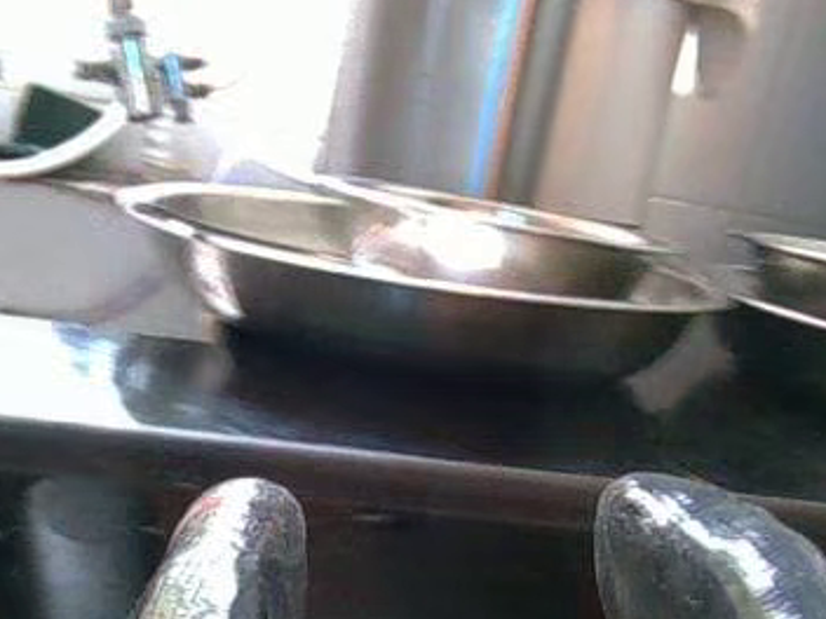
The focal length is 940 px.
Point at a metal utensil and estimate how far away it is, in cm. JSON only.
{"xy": [271, 261], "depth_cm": 24.7}
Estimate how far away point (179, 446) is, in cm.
21.2
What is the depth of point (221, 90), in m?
0.565
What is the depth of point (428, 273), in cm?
30.7
